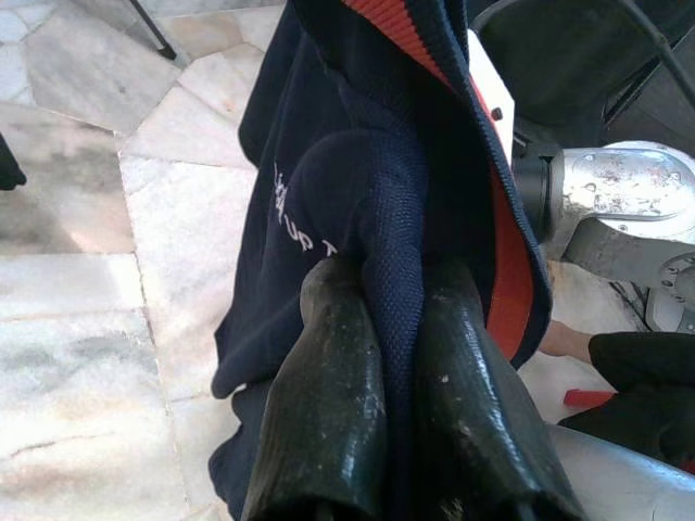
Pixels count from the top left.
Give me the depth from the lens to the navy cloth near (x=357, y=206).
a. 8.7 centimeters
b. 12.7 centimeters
a. 8.7 centimeters

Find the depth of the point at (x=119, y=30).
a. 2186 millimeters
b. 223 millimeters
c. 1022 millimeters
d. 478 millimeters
c. 1022 millimeters

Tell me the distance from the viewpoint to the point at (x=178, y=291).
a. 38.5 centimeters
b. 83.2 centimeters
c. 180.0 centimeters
b. 83.2 centimeters

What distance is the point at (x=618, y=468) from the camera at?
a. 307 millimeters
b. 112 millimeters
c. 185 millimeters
a. 307 millimeters

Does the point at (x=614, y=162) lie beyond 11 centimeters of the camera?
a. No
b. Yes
b. Yes

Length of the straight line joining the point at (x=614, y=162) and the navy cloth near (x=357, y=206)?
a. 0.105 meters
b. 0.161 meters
b. 0.161 meters

